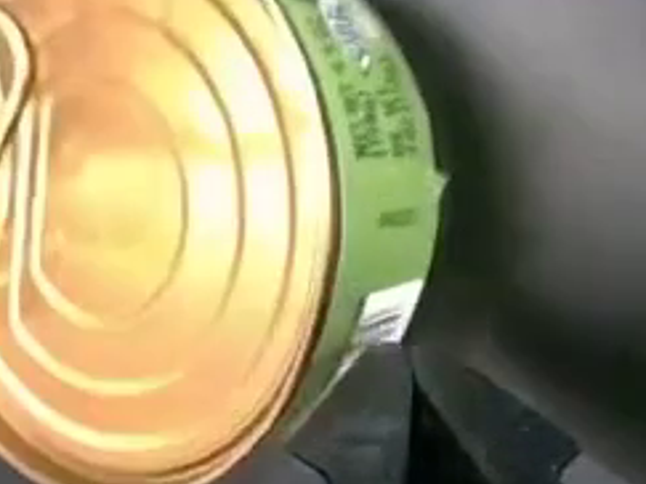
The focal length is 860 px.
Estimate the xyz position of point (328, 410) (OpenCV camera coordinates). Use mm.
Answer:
(1, 16, 83)

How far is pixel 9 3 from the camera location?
129 millimetres

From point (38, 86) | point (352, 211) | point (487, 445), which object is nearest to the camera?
point (487, 445)

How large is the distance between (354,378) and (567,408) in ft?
0.147

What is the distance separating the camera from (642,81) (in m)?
0.115

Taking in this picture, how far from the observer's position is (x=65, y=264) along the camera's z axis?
5.04 inches

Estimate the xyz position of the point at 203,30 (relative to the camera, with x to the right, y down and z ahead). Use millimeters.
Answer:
(-15, -27, 112)

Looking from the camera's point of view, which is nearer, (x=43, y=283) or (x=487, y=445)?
(x=487, y=445)

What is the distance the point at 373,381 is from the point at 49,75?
0.069 metres

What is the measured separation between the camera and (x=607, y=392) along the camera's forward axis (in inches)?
4.71

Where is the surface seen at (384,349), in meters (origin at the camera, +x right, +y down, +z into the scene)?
(0.007, 0.013, 0.101)

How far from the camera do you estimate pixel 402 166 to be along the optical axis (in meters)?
0.115

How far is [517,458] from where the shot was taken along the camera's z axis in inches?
2.86

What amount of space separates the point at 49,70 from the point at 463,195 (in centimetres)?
6.4

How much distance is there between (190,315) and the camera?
0.383 ft

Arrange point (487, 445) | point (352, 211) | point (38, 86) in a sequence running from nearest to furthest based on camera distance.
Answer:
point (487, 445)
point (352, 211)
point (38, 86)

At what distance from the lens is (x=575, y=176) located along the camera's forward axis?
0.394ft

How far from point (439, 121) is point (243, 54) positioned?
36 mm

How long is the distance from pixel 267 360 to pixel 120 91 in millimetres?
42

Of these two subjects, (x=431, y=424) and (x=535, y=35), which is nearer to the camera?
(x=431, y=424)

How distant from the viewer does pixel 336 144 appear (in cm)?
10.5

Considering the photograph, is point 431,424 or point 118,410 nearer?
point 431,424
